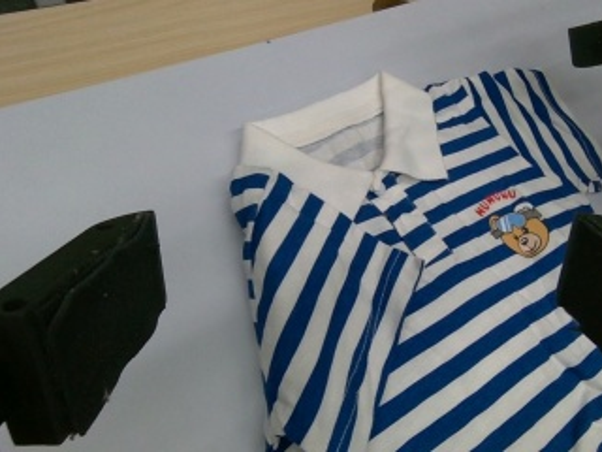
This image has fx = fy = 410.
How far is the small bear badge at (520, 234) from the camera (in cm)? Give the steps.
Real size ≈ 2.9 cm
Edge pixels: (513, 213), (528, 256)
Size in the image = √((528 - 513)² + (256 - 213)²) = 46 px
Depth = focal length · real size / size in the image = 410 · 2.9 / 46 = 25.8 cm
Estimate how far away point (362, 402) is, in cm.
17.8
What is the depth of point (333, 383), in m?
0.173
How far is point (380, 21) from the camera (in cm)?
32.3
